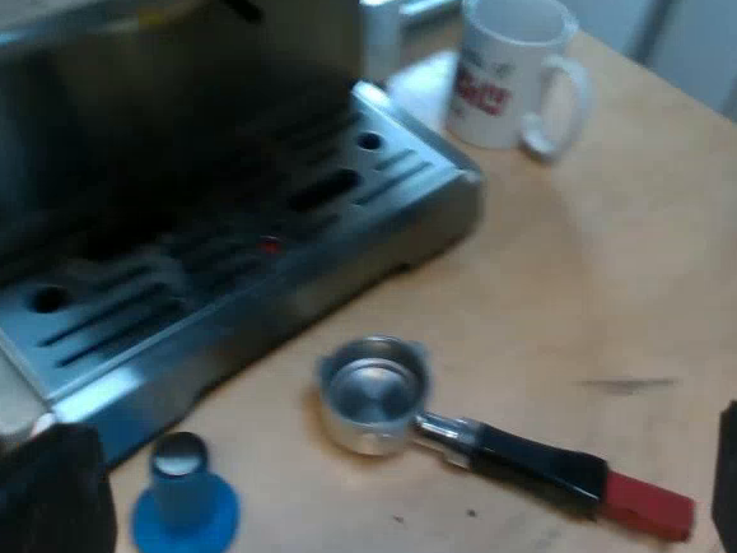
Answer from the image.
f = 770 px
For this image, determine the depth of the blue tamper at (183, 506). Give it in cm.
Roughly 34.1 cm.
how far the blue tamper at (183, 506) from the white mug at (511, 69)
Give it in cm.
About 38.1 cm.
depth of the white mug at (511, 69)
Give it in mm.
About 562 mm.
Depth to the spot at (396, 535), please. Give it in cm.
About 39.0 cm.
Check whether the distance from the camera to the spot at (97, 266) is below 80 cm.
yes
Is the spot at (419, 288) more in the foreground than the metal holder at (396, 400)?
no
